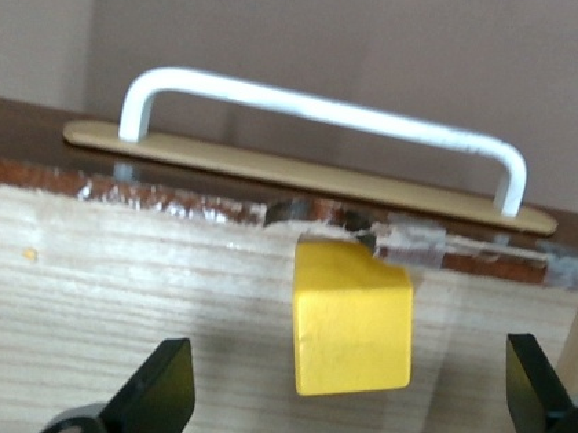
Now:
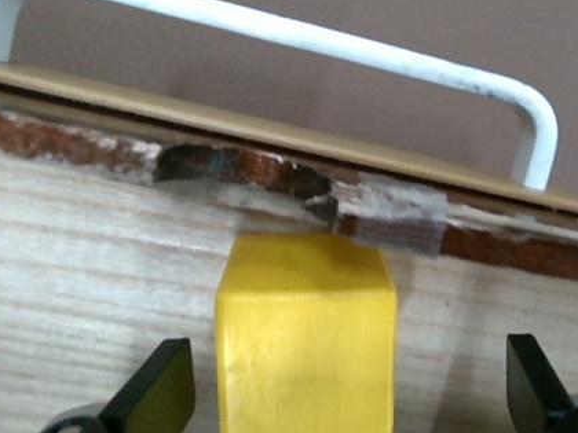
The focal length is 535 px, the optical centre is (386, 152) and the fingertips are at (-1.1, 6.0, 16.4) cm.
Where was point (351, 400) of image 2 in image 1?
[382, 360]
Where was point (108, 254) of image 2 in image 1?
[205, 257]
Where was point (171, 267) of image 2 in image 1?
[249, 265]
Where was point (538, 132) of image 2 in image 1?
[512, 177]
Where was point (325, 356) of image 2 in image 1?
[365, 331]
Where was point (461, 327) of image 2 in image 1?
[459, 306]
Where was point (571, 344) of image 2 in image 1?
[543, 318]
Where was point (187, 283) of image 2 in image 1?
[261, 277]
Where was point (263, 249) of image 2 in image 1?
[318, 255]
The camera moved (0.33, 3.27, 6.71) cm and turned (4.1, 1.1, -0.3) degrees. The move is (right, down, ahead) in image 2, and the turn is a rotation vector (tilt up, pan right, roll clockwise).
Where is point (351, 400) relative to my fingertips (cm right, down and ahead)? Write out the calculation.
Same point in image 1: (382, 360)
Lens distortion: small
With the camera's turn undone = (382, 360) rotated by (-4.1, -1.1, 0.3) degrees = (370, 405)
Shift in x = 370 - 351 = 19 px
Pixels from centre = 370 - 386 = -16 px
Depth = (focal length * move right - pixels from centre * move ahead) / shift = (535 * 0.33 - (-16) * 6.71) / 19 = (176.55 - (-107.36)) / 19 = 283.91 / 19 = 14.9 cm
Right of the camera = (x - centre x) * depth / focal length = (351 - 386) * 14.9 / 535 = -1.0 cm
Down from the camera = (y - centre y) * depth / focal length = (400 - 152) * 14.9 / 535 = 6.9 cm
Offset = (right, down, depth) - fingertips = (-1.0, 6.9, 14.9) - (-1.1, 6.0, 16.4) = (0.1, 0.9, -1.5) cm
Between the fingers? yes
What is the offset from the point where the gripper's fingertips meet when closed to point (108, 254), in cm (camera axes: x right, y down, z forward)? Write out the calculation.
Same point in image 1: (205, 257)
Lens distortion: small
With the camera's turn undone = (205, 257) rotated by (-4.1, -1.1, 0.3) degrees = (190, 297)
Shift in x = 190 - 108 = 82 px
Pixels from centre = 190 - 386 = -196 px
Depth = (focal length * move right - pixels from centre * move ahead) / shift = (535 * 0.33 - (-196) * 6.71) / 82 = (176.55 - (-1315.16)) / 82 = 1491.71 / 82 = 18.2 cm
Right of the camera = (x - centre x) * depth / focal length = (108 - 386) * 18.2 / 535 = -9.5 cm
Down from the camera = (y - centre y) * depth / focal length = (254 - 152) * 18.2 / 535 = 3.5 cm
Offset = (right, down, depth) - fingertips = (-9.5, 3.5, 18.2) - (-1.1, 6.0, 16.4) = (-8.4, -2.5, 1.8) cm
Between the fingers? no
